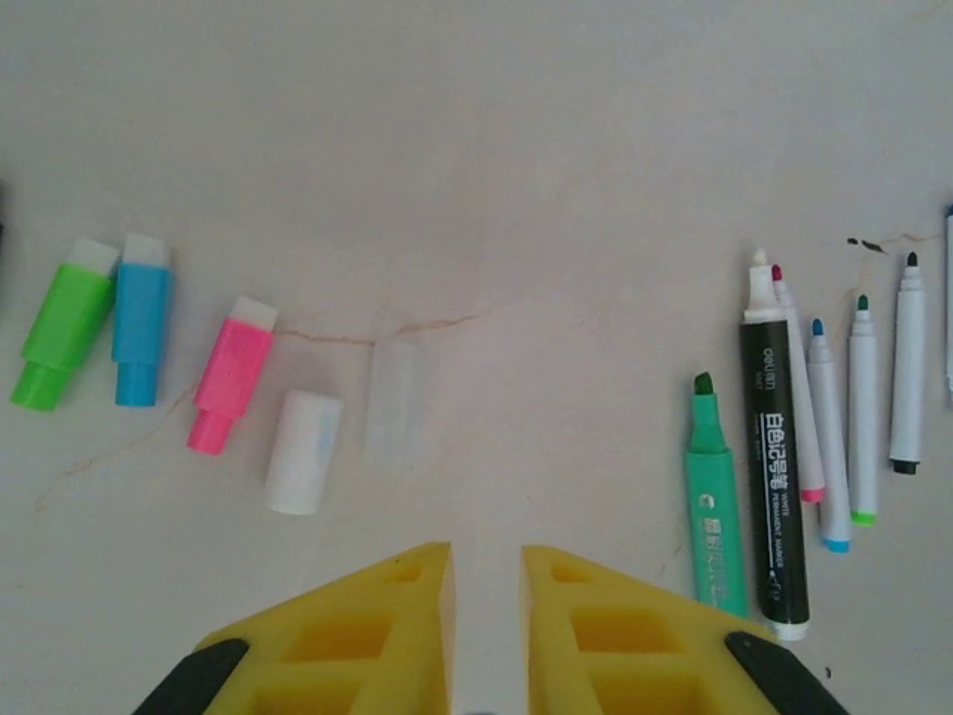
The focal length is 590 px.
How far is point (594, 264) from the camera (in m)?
0.19
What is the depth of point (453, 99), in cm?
17.8
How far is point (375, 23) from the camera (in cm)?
17.0
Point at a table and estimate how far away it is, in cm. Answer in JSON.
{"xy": [521, 179], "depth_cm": 18.5}
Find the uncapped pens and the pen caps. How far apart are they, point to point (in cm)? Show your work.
Uncapped pens: at (775, 477), depth: about 20.2 cm
Pen caps: at (231, 376), depth: about 14.9 cm
Gap in the image plane: about 17.0 cm
Depth gap = 20.2 - 14.9 = 5.3 cm
Distance = sqrt(gap in the image plane^2 + depth gap^2) = sqrt(17.0^2 + 5.3^2) = 17.8 cm
